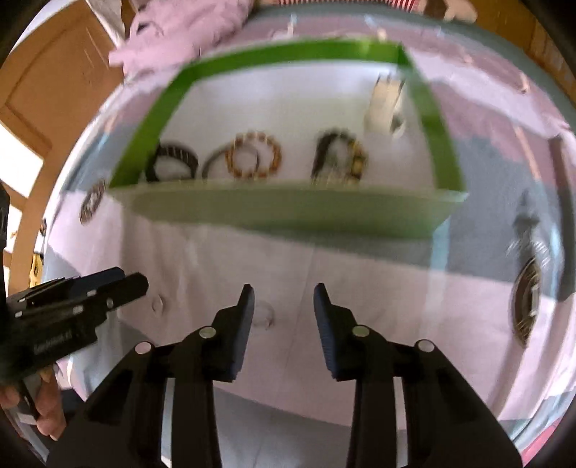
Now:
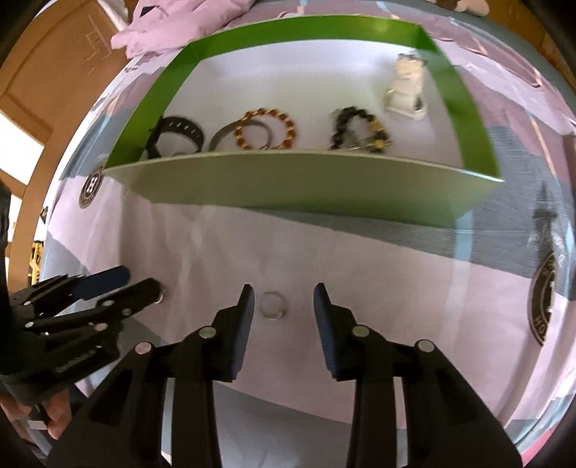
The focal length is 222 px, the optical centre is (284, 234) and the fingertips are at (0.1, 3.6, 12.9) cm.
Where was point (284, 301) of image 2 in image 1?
[272, 312]
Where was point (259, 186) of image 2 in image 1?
[247, 210]
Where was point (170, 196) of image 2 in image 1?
[168, 215]
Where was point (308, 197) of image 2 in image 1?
[291, 218]
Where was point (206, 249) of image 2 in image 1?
[201, 266]
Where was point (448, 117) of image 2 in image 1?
[424, 135]
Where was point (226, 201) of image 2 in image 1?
[219, 220]
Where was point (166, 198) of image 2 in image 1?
[164, 217]
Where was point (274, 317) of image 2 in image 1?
[263, 326]
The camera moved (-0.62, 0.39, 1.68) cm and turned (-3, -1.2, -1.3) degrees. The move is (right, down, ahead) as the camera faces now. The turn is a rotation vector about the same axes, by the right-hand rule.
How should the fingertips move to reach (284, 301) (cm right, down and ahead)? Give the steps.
Same point in image 1: (272, 312)
Lens distortion: small
Without the rotation = (272, 312) rotated by (3, 1.2, 1.3) degrees = (275, 299)
Shift in x = 275 − 284 = -9 px, too small to triangulate
Estimated depth ≈ 14.1 cm
Right of the camera = (x − centre x) × depth ÷ focal length = (284 − 284) × 14.1 ÷ 222 = 0.0 cm
Down from the camera = (y − centre y) × depth ÷ focal length = (301 − 234) × 14.1 ÷ 222 = 4.3 cm
From the fingertips = (right, down, depth) − fingertips = (0.0, 4.3, 14.1) − (0.1, 3.6, 12.9) = (-0.1, 0.7, 1.2) cm
Would the fingertips close on that exact spot? maybe
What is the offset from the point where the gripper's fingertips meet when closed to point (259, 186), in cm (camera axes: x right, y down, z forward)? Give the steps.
Same point in image 1: (247, 210)
Lens distortion: small
Without the rotation = (247, 210) rotated by (3, 1.2, 1.3) degrees = (252, 197)
Shift in y = 197 − 186 = 11 px
Pixels from centre = 197 − 234 = -37 px
Depth = (focal length × move down − pixels from centre × move ahead) ÷ shift = (222 × 0.39 − (-37) × 1.68) ÷ 11 = (86.58 − (-62.16)) ÷ 11 = 148.74 ÷ 11 = 13.5 cm
Right of the camera = (x − centre x) × depth ÷ focal length = (259 − 284) × 13.5 ÷ 222 = -1.5 cm
Down from the camera = (y − centre y) × depth ÷ focal length = (186 − 234) × 13.5 ÷ 222 = -2.9 cm
From the fingertips = (right, down, depth) − fingertips = (-1.5, -2.9, 13.5) − (0.1, 3.6, 12.9) = (-1.6, -6.5, 0.6) cm
Would the fingertips close on that exact spot? no
